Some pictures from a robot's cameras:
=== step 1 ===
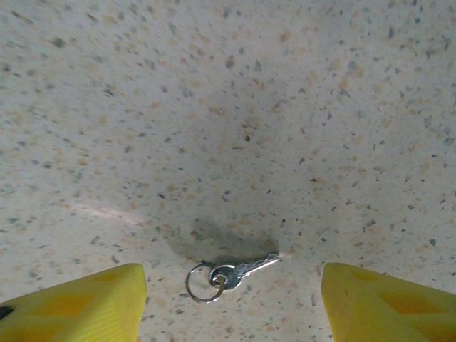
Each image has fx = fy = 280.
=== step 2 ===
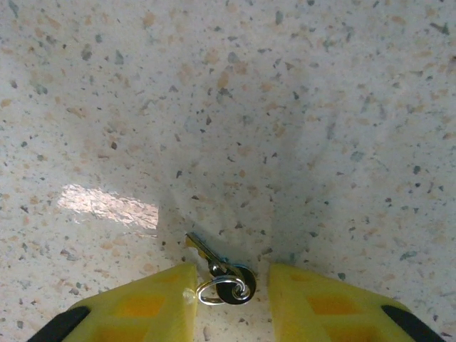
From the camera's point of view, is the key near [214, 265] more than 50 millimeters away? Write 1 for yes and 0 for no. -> 1
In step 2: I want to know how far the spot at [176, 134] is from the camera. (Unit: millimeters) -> 84 millimeters
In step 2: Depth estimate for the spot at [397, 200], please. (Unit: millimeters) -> 83 millimeters
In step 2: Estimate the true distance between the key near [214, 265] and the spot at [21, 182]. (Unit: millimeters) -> 70 millimeters
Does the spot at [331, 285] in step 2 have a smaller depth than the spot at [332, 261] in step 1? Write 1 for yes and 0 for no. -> 1
